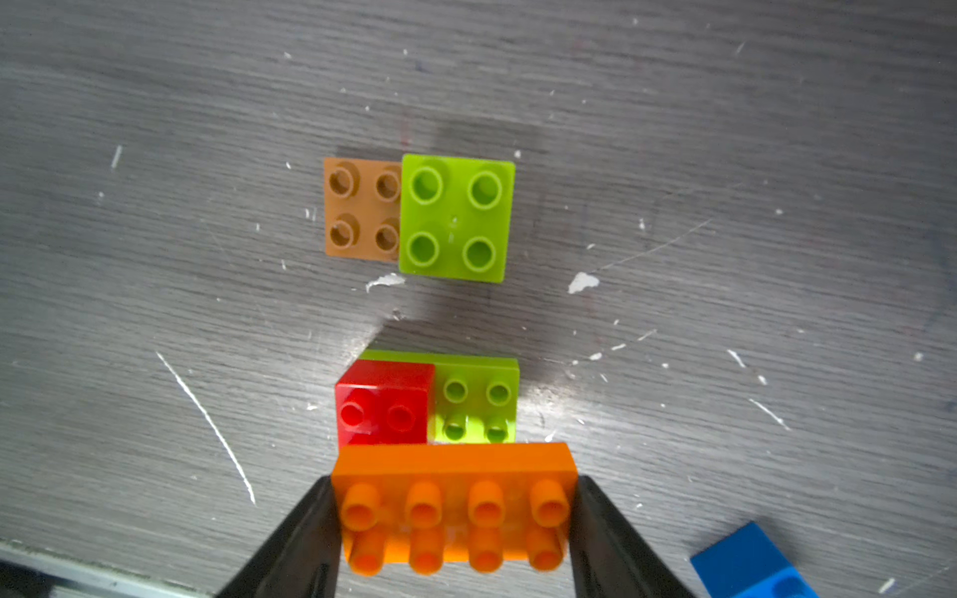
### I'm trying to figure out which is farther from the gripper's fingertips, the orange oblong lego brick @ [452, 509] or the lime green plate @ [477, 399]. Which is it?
lime green plate

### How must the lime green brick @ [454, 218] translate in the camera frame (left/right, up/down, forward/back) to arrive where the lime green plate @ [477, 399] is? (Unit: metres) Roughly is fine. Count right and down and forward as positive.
+0.01, +0.06, +0.03

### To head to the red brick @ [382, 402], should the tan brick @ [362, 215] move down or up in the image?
down

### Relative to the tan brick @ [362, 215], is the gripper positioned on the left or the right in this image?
right

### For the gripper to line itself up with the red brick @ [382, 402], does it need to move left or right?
left

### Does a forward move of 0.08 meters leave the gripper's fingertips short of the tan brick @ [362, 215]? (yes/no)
no

